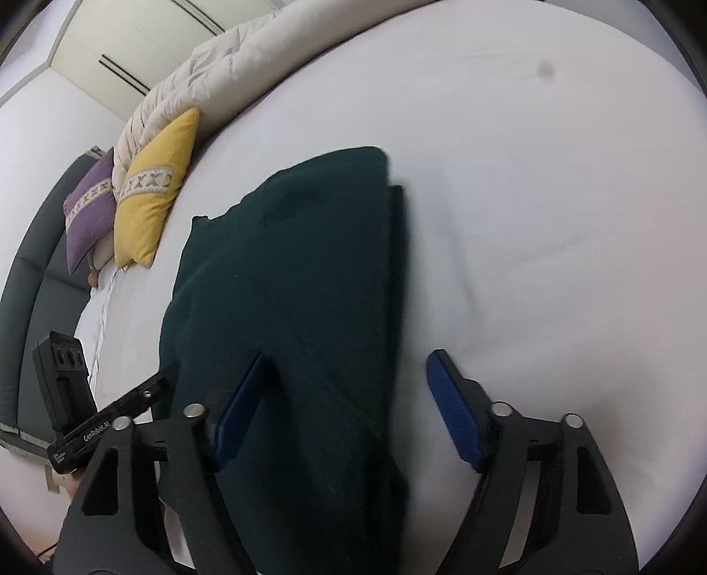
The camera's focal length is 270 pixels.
> How far does the camera sit from point <277, 244>, in mm?
I'd estimate 145 mm.
> Judging by depth only, is point <479, 182> nearer to the viewer than point <485, 347>? Return a boolean.
False
> nearer the camera? point <499, 264> or point <127, 349>
That's point <499, 264>.
> Please tell me the depth of point <153, 249> as seen from the camera. [mm]
Roughly 470 mm from the viewpoint.
> How far back from the lens is point <271, 266>, in mm?
Depth: 140 mm.
> How far is it from point <271, 266> over to point <499, 264>, in mm?
Approximately 111 mm.
> I'm wondering how far point <127, 349> is from point <485, 347>. [mm]
Just about 524 mm.
